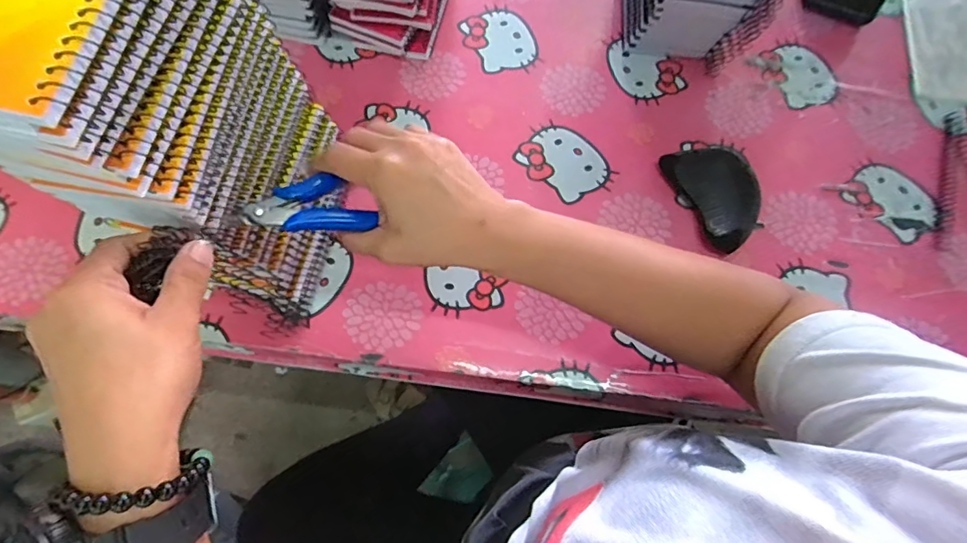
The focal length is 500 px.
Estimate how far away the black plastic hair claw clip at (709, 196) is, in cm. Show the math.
Endpoints: (665, 154), (731, 253)
Real size ≈ 11.2 cm
Size in the image = √((731 − 665)² + (253 − 154)²) = 119 px
Depth = focal length × real size / size in the image = 500 × 11.2 / 119 = 47.1 cm
